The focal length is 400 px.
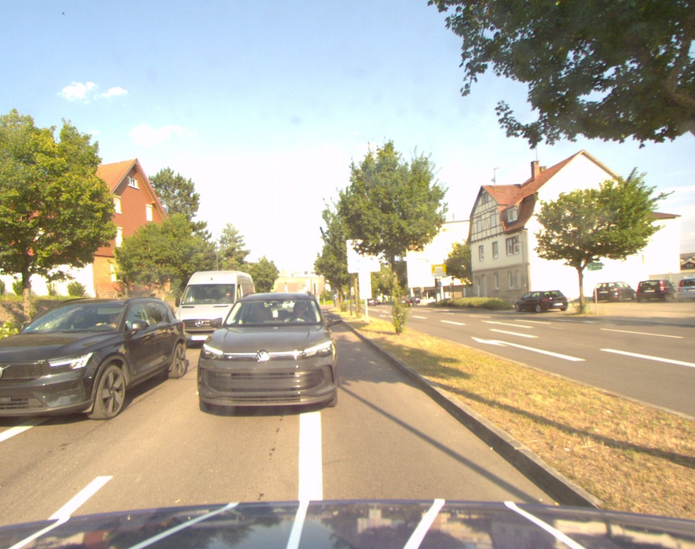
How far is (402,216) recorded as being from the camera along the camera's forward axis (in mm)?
12029

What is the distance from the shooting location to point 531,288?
34404 millimetres

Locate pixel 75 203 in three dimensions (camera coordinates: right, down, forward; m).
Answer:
(-9.97, -2.61, 13.79)

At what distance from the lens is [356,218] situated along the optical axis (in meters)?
12.8

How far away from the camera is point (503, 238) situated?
127ft

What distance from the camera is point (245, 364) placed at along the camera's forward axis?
4564 mm

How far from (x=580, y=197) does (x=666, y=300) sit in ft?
38.7

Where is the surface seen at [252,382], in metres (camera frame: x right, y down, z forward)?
(-1.10, 1.23, 4.41)

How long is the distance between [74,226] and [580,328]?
20351 millimetres

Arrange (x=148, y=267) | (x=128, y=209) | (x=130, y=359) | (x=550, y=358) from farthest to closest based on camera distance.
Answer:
(x=128, y=209) > (x=148, y=267) > (x=550, y=358) > (x=130, y=359)

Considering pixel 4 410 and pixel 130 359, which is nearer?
pixel 4 410

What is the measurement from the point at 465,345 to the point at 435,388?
6469 millimetres

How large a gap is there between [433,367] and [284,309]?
3650 millimetres

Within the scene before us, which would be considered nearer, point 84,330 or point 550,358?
point 84,330

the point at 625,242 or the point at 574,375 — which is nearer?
the point at 574,375

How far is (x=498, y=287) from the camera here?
40497mm

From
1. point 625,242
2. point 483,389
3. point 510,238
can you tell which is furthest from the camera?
point 510,238

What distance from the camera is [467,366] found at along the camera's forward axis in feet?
27.4

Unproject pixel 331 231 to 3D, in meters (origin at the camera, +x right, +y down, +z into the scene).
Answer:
(-1.09, -2.49, 23.71)

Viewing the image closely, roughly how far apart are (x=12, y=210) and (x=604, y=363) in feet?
59.2

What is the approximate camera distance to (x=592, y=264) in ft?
74.9

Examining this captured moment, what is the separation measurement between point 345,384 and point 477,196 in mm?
39149

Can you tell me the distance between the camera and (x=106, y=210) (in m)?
15.5
